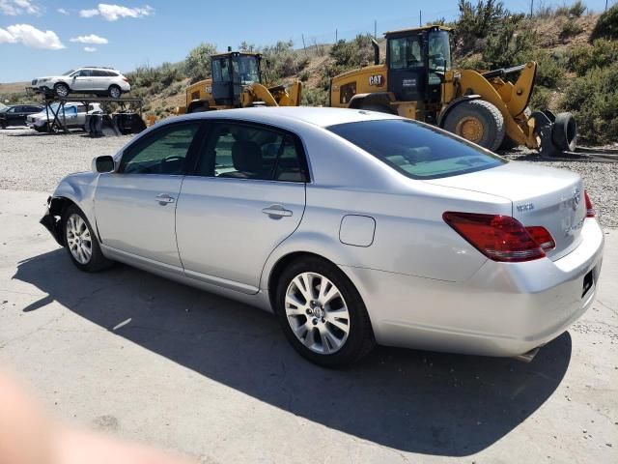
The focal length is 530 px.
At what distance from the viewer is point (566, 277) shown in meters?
2.82

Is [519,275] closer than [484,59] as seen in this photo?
Yes

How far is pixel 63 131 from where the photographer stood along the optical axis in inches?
1110

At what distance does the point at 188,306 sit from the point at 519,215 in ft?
9.17

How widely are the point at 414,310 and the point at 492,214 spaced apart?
67cm

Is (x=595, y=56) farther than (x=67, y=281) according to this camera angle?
Yes

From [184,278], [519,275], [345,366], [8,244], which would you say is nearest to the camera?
[519,275]

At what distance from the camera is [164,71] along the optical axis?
163 feet

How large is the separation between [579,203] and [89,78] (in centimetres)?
3191

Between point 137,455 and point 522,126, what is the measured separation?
13308mm

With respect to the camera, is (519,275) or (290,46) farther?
(290,46)

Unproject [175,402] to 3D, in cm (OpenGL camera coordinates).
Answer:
(-78, -99, -310)

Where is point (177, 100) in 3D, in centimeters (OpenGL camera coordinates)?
(-1045, 1045, -4234)

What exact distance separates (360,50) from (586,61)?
1779 cm

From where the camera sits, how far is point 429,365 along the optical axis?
340cm

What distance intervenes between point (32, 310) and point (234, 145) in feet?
7.32

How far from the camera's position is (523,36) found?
82.0ft

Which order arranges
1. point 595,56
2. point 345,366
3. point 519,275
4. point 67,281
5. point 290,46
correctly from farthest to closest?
point 290,46, point 595,56, point 67,281, point 345,366, point 519,275

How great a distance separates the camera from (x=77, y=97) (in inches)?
1054

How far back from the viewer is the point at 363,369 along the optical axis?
3.37 m

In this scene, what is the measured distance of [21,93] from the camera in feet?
243

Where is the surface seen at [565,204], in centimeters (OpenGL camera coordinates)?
(146, 16, -304)

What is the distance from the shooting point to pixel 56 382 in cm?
334
